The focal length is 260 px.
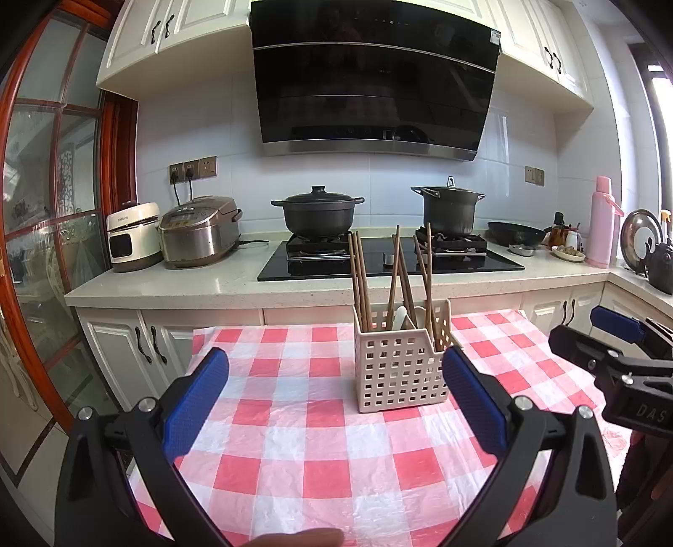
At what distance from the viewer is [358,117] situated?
2.715 ft

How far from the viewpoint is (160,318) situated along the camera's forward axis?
0.592 meters

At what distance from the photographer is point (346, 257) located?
2.525 feet

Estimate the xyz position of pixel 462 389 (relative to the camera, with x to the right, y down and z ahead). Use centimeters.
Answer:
(5.2, 4.6, 9.1)

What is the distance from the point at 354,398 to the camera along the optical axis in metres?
0.379

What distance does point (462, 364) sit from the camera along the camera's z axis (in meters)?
0.095

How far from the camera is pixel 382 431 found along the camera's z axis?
312mm

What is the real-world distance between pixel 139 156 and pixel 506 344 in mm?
1634

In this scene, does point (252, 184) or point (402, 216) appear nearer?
point (252, 184)

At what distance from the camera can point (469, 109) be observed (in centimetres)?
77.4

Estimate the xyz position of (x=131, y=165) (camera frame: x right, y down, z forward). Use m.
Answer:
(-1.021, -0.555, 0.907)

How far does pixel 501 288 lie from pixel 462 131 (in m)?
0.690

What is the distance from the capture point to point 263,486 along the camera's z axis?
0.744 feet

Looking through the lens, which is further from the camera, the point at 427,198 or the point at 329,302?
the point at 427,198

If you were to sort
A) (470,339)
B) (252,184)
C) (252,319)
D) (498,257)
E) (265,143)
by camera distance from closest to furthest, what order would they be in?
1. (470,339)
2. (252,319)
3. (498,257)
4. (265,143)
5. (252,184)

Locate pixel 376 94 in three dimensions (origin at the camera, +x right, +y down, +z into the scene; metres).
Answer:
(0.148, -0.653, 0.757)

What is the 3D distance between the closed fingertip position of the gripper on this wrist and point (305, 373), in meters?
0.346

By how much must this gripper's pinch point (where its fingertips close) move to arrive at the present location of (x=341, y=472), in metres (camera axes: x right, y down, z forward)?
(0.008, 0.203, 0.121)

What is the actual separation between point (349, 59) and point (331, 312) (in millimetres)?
820

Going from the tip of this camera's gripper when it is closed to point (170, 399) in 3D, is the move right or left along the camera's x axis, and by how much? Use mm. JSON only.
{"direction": "left", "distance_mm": 57}

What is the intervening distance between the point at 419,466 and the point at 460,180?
1.184 metres

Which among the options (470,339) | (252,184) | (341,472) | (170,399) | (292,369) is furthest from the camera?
(252,184)

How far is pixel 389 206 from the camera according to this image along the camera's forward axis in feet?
3.624

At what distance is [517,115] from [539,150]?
240 mm

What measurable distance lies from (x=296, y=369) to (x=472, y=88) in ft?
3.628

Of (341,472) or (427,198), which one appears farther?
(427,198)

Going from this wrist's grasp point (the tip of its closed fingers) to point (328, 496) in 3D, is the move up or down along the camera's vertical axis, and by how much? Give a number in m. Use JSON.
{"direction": "down", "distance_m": 0.215}
